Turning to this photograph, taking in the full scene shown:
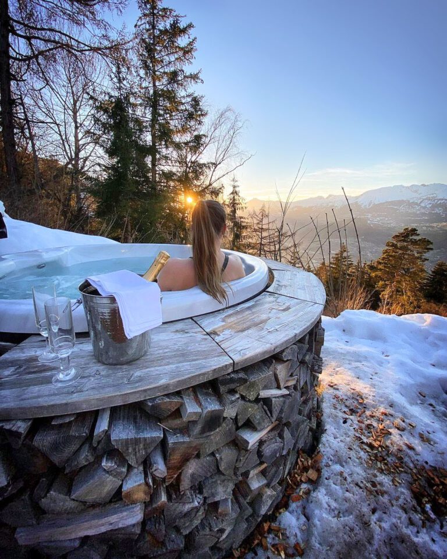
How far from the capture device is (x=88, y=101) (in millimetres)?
6793

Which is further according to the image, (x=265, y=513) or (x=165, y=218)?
(x=165, y=218)

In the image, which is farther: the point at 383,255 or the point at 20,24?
the point at 383,255

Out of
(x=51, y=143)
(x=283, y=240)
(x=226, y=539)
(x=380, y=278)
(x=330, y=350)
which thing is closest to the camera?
(x=226, y=539)

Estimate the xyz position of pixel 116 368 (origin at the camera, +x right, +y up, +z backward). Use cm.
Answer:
(-34, -28, -84)

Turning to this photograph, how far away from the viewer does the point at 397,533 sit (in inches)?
41.6

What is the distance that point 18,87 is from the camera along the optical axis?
515 centimetres

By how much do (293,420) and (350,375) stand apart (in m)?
1.02

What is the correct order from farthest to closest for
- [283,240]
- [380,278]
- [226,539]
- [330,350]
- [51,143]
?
[380,278] → [51,143] → [283,240] → [330,350] → [226,539]

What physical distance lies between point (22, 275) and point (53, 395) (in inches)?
77.8

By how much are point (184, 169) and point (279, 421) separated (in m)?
7.90

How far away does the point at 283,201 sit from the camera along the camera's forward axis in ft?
12.5

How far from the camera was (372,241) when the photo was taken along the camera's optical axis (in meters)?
25.8

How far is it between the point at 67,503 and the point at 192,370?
1.56 ft

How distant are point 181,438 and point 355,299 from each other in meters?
3.27

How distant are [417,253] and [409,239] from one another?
0.89 meters

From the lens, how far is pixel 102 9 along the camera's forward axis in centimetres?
525

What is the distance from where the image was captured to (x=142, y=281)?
86 centimetres

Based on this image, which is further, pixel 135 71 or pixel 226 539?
pixel 135 71

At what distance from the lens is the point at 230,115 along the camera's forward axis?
8.07 metres

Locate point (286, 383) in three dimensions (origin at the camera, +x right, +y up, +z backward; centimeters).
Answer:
(27, -44, -112)

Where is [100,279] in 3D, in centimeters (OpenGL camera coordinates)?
(-38, 0, -81)

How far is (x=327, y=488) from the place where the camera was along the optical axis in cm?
122
